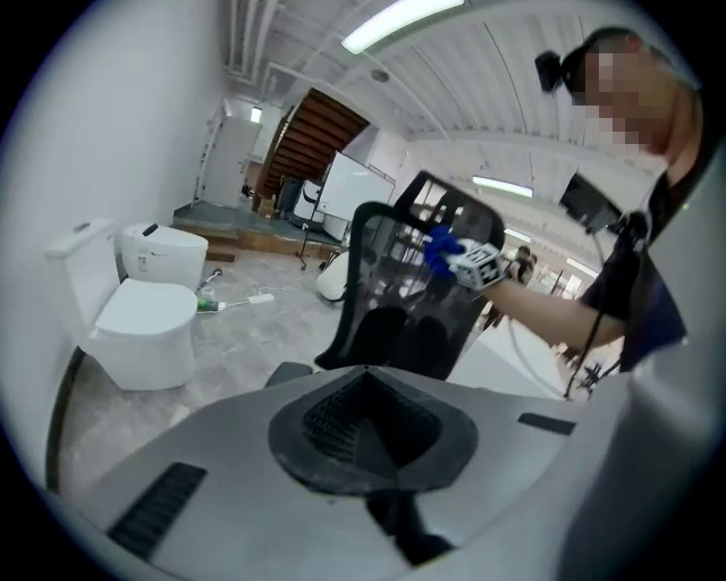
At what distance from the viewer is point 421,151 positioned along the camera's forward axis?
2.966m

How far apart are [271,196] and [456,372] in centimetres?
462.6

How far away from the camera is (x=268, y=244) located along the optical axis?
2.352 m

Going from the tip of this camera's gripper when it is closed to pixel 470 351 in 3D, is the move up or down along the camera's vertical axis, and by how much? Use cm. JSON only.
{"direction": "down", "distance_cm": 40.1}

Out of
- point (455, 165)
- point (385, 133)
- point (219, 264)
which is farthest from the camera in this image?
point (455, 165)

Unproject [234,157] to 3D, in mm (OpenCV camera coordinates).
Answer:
(-2717, -2663, 2568)

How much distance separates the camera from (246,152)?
8.685 feet

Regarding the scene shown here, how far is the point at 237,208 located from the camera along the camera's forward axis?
318.4cm

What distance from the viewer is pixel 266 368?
89.3 cm

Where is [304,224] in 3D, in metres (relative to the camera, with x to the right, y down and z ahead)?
(-1.166, -1.179, 3.136)

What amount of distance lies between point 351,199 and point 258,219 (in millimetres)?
1901

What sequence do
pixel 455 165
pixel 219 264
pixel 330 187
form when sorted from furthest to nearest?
pixel 455 165 > pixel 330 187 > pixel 219 264

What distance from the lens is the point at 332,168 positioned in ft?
6.782

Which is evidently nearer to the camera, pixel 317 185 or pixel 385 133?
pixel 385 133

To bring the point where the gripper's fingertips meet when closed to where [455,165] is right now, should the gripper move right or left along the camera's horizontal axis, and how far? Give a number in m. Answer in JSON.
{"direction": "right", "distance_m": 1.950}

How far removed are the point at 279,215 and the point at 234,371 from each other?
394.7cm

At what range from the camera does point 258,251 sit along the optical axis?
2.294 metres

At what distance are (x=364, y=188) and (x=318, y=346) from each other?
2343 millimetres

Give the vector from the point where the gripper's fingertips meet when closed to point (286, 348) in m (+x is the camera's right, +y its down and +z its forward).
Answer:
(-0.549, 0.391, 0.979)

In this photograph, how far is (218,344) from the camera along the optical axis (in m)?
0.868

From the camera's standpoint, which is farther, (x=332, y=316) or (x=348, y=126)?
(x=348, y=126)

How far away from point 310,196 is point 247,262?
196.9cm

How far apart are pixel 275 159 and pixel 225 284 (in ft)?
10.975

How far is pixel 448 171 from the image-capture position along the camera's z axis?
3.478m

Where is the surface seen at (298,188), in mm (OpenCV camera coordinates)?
(-1534, -2238, 3570)

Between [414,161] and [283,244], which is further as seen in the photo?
[414,161]

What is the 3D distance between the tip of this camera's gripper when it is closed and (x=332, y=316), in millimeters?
1585
